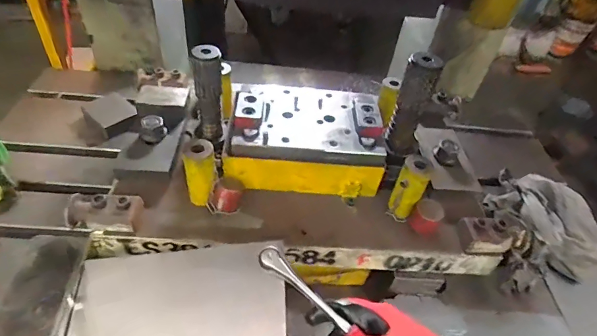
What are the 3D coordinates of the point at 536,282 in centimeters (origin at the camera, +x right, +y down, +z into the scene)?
(41.9, 20.3, 68.6)

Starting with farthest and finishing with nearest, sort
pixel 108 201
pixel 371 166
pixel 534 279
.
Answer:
pixel 534 279
pixel 371 166
pixel 108 201

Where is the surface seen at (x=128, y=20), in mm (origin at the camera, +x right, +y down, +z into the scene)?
(-406, -354, 929)

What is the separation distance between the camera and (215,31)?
7.568 feet

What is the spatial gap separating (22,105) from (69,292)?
637 mm

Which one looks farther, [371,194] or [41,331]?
[371,194]

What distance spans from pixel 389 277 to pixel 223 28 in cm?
207.9

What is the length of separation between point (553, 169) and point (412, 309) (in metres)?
0.585

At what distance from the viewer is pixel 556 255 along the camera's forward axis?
0.712 m

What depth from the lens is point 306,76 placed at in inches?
60.77

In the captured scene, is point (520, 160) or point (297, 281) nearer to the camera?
point (297, 281)

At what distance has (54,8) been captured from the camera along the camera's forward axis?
1.083 m

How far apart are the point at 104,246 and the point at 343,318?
0.342 m

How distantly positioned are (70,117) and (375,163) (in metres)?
0.681

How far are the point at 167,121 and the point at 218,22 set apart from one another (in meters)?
1.828

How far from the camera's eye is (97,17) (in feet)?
3.026

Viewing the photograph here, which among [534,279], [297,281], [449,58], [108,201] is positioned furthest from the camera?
[449,58]

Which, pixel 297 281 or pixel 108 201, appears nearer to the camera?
pixel 297 281

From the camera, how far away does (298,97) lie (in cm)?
63.8

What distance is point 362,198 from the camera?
0.602 metres

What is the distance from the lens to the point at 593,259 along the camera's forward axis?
0.719m

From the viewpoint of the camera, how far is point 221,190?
54.1 cm

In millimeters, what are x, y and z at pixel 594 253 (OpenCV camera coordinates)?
(549, 159, 722)
